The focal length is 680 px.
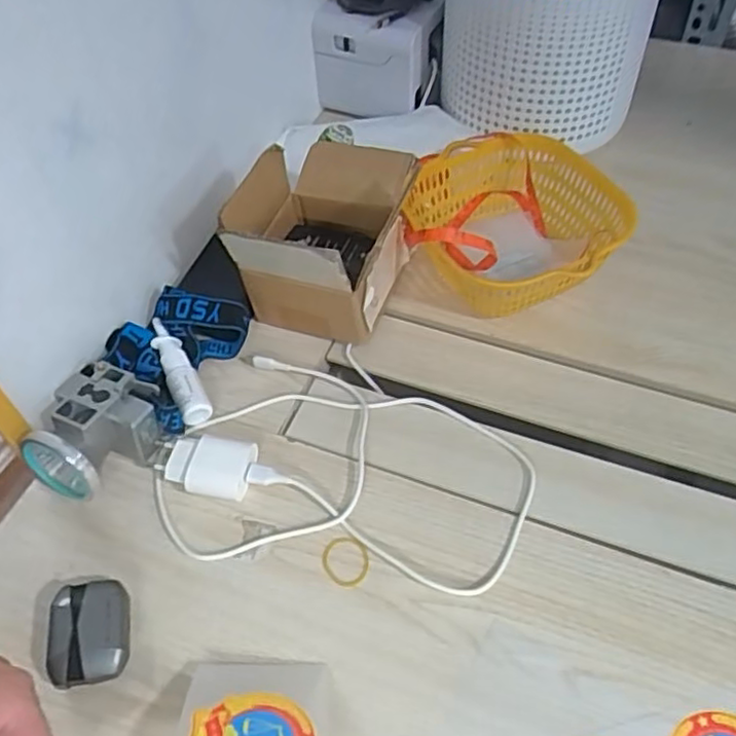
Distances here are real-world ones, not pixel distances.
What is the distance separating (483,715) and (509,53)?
549mm

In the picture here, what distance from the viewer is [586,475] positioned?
49.0cm

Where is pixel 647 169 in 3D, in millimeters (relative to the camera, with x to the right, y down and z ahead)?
(288, -205, 704)

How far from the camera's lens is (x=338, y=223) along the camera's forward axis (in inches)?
23.16

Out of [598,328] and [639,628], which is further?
[598,328]

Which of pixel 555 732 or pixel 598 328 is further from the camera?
pixel 598 328

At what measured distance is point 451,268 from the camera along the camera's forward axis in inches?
20.54

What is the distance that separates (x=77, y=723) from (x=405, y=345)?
1.136ft

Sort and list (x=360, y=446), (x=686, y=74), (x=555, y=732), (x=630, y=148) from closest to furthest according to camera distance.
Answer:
(x=555, y=732) → (x=360, y=446) → (x=630, y=148) → (x=686, y=74)

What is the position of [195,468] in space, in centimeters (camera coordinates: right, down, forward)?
(-12.0, 7.0, 47.7)

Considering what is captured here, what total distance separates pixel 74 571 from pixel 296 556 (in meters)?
0.147

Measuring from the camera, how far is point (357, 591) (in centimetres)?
44.1

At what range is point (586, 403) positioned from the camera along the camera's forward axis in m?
0.529

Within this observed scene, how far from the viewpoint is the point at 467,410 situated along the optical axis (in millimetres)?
526

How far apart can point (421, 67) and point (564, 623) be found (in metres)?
0.556

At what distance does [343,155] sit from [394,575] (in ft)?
1.183

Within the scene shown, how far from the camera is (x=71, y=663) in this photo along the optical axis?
1.314 feet

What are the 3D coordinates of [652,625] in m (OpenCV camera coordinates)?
(0.176, 0.159, 0.421)

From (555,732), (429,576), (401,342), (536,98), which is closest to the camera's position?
(555,732)

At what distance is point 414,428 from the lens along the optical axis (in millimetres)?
516

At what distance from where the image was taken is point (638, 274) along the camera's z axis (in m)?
0.615

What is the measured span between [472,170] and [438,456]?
28.8cm

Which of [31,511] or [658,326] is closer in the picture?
[31,511]
